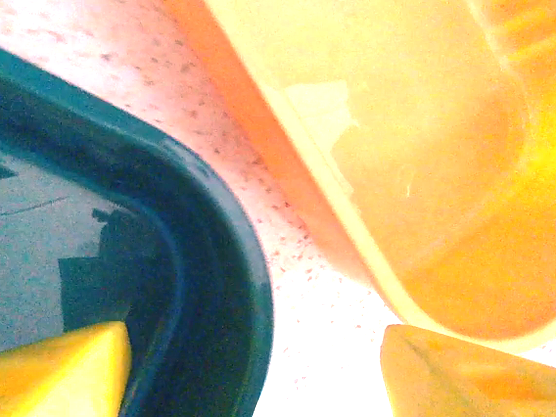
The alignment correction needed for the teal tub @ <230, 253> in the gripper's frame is 0.7 cm to the left and 1.6 cm up.
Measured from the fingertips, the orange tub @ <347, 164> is 10.1 cm away.
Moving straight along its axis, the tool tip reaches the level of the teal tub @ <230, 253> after 1.6 cm.
